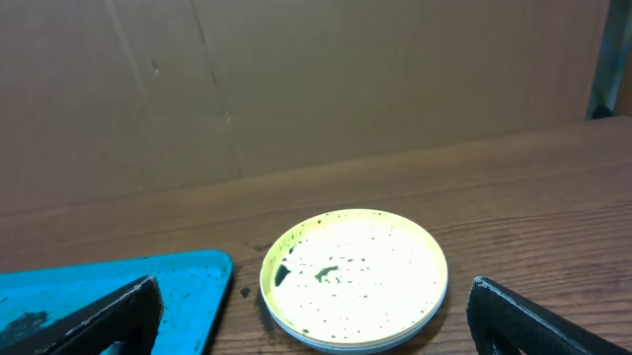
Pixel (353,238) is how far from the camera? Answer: 38.4 centimeters.
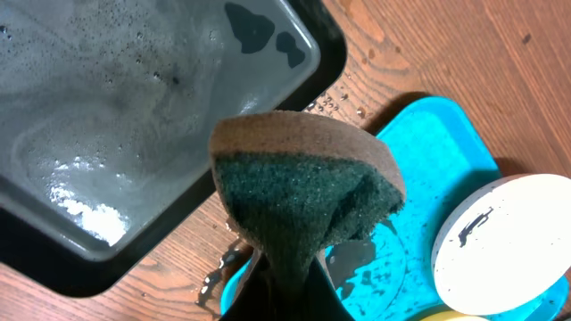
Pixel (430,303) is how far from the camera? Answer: 35.4 centimeters.
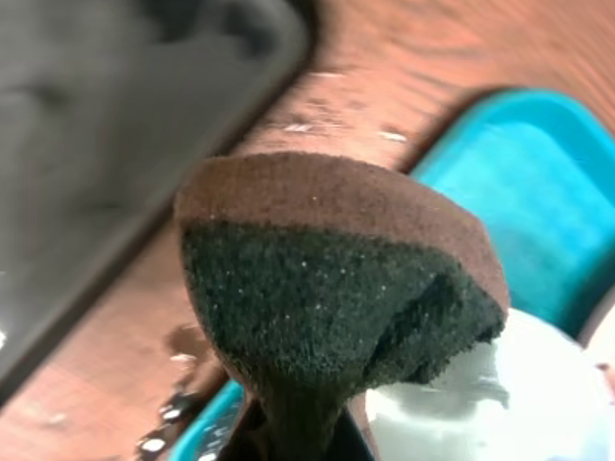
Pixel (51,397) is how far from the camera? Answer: 25.1 centimeters.
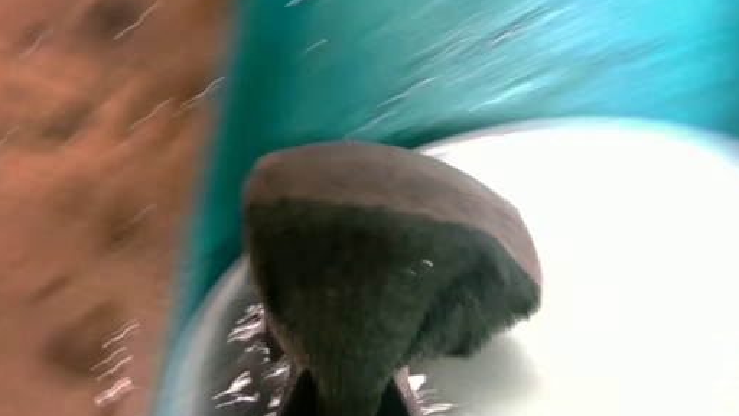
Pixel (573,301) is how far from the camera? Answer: 13.3 centimeters.
